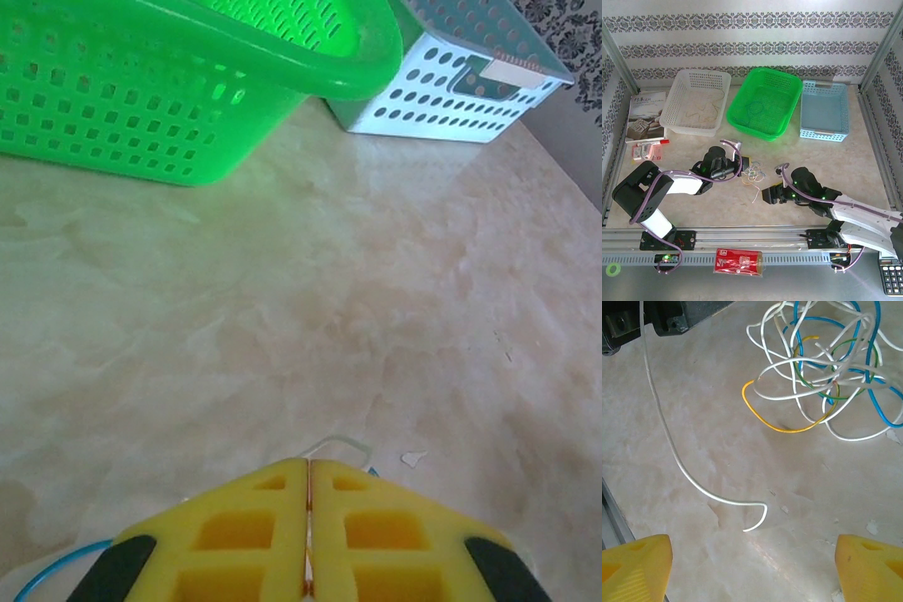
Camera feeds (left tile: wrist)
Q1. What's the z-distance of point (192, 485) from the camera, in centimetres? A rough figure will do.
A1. 16 cm

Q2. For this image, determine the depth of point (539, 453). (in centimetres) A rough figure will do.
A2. 26 cm

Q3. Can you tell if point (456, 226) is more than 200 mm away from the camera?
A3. Yes

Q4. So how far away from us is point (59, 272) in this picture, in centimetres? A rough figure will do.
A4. 18 cm

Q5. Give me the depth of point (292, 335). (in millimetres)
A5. 216 mm

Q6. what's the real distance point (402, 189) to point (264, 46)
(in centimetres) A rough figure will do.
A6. 21 cm

